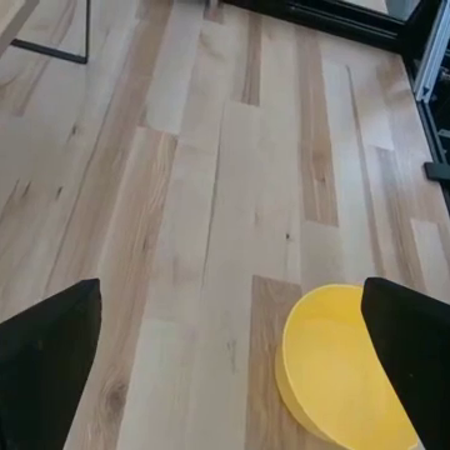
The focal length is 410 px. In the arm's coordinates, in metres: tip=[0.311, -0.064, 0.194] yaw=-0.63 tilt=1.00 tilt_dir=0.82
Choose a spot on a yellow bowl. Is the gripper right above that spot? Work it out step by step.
Yellow bowl: pixel (338, 393)
Where the gripper would land: (159, 436)
Error right in the picture ≈ 0.135 m
Error up in the picture ≈ 0.034 m
Picture right, in the arm's axes = (cos(yaw), sin(yaw)) = (cos(-0.63), sin(-0.63)) = (0.808, -0.589)
Picture up, in the arm's axes = (-sin(yaw), cos(yaw)) = (0.589, 0.808)
Move = error right * picture right + error up * picture up = 0.135 * (0.808, -0.589) + 0.034 * (0.589, 0.808) = (0.129, -0.052) m
New position = tip + move = (0.311, -0.064) + (0.129, -0.052) = (0.440, -0.116) m
Distance to move = sqrt(0.129^2 + (-0.052)^2) = 0.139 m
Lined up (within 0.02 m)? 0.139 >= 0.02, so no
